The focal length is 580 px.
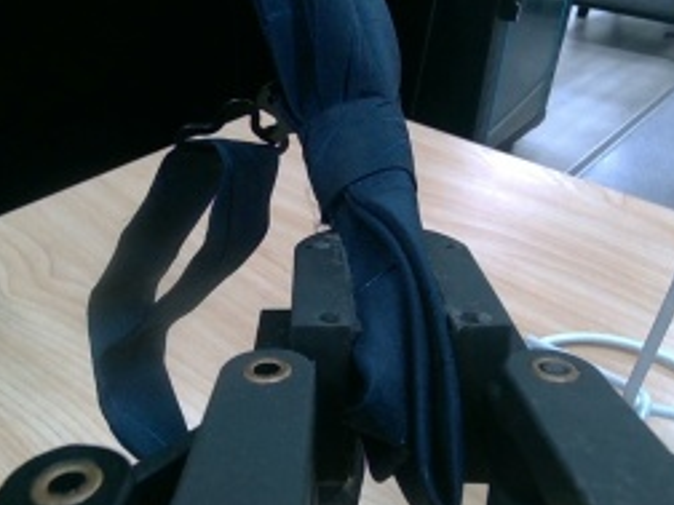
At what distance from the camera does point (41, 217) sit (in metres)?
0.415

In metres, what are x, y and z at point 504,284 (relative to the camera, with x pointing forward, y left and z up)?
(0.366, -0.105, -0.020)

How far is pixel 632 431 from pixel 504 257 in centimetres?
33.5

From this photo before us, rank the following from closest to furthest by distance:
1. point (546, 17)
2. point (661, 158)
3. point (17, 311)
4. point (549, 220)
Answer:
point (17, 311) < point (549, 220) < point (546, 17) < point (661, 158)

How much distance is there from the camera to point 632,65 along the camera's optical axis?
272.1 centimetres

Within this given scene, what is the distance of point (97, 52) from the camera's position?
96.1 cm

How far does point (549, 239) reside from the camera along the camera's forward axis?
1.334 feet

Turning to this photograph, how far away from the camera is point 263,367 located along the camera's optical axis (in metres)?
0.075

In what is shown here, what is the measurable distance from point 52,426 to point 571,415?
0.269 meters

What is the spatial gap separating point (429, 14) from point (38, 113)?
82.6 cm

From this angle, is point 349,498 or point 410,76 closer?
point 349,498

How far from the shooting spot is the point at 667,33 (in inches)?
124.79

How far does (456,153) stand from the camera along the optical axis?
51.2 cm

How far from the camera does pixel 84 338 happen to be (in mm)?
318

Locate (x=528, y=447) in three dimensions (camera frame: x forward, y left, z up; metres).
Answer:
(0.066, -0.022, -0.022)

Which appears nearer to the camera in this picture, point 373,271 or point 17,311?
point 373,271

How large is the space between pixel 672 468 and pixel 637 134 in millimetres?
2321

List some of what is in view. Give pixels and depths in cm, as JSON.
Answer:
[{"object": "dark blue necktie", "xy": [373, 199], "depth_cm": 8.8}]
